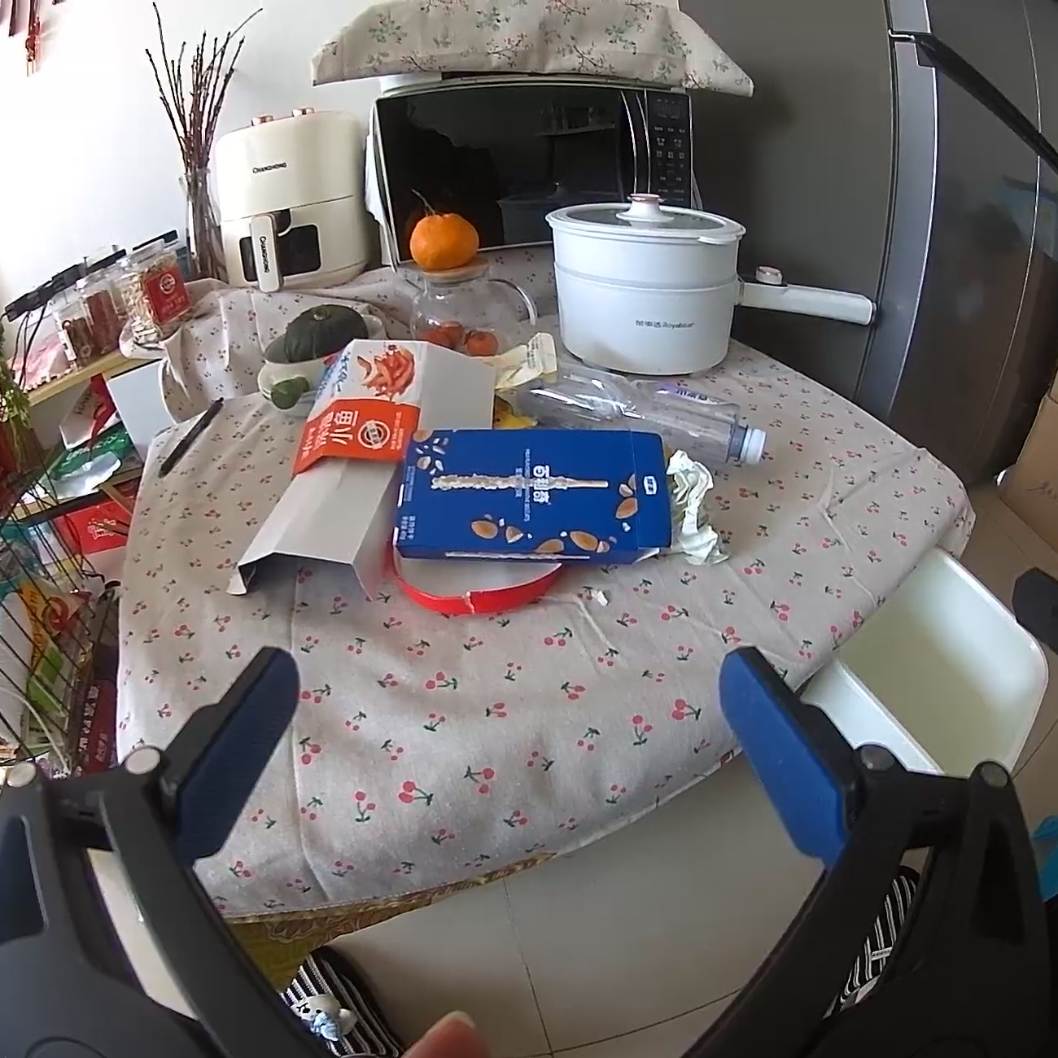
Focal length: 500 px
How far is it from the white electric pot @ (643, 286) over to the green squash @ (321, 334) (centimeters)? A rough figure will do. 35 centimeters
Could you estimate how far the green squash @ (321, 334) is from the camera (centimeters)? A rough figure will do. Estimated at 50 centimeters.
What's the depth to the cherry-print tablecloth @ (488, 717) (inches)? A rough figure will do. Somewhere near 10 inches.
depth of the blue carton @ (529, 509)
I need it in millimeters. Estimated at 320 millimeters.
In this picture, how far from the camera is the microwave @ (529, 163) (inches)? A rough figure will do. It's 22 inches away.
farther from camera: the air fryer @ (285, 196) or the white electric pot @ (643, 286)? The air fryer is the farther one.
